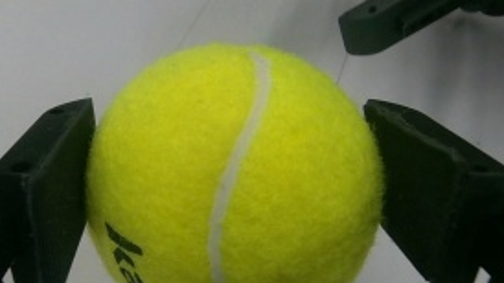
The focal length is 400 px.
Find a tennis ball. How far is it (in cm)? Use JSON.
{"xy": [232, 203], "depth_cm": 7.2}
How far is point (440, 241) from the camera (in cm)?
8.0
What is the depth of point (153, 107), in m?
0.079
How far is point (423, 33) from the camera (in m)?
0.259
